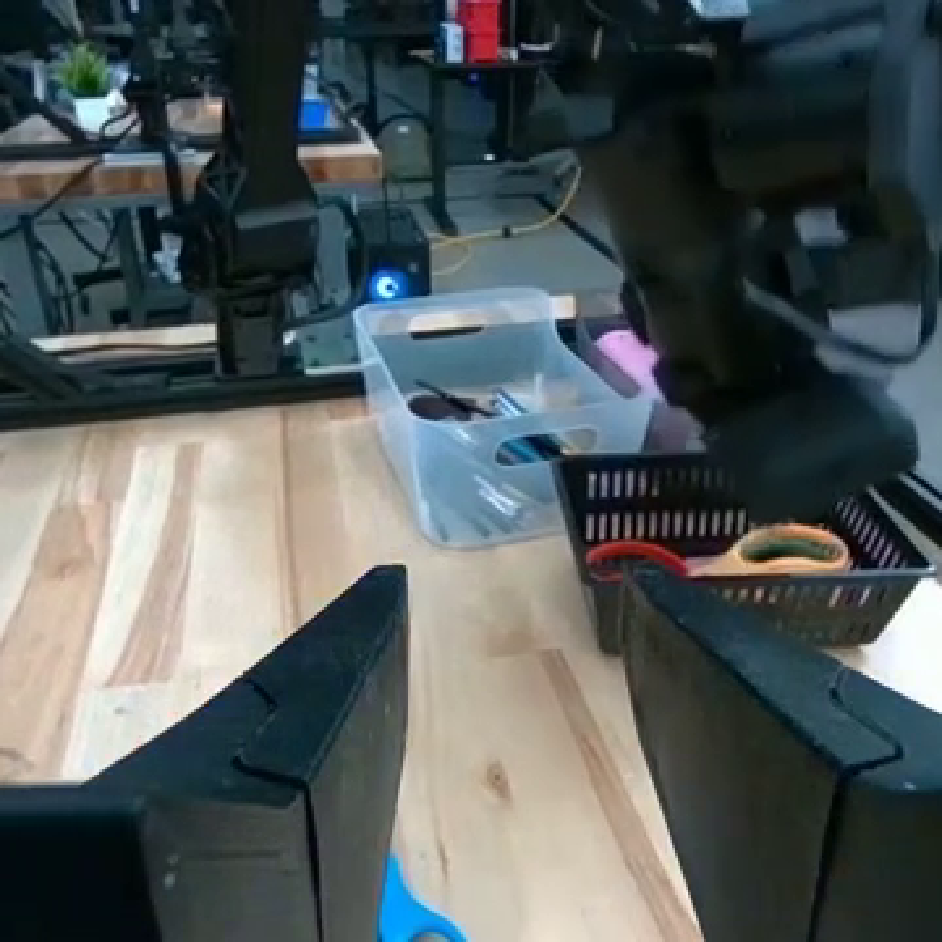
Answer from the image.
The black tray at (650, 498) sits 37.0 centimetres from the gripper's fingertips.
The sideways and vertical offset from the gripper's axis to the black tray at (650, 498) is 9.6 centimetres to the right and 12.5 centimetres down.
